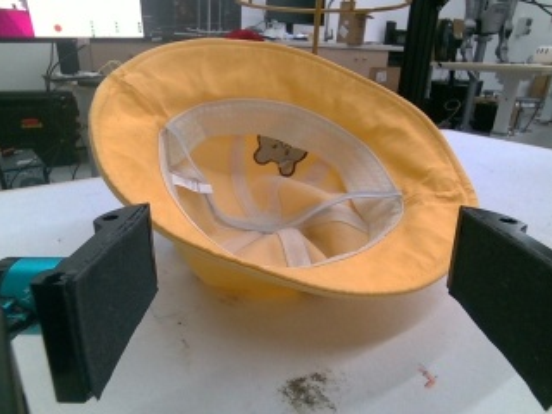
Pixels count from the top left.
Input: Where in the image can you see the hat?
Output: <278, 173>
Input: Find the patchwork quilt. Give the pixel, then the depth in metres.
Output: no patchwork quilt in view
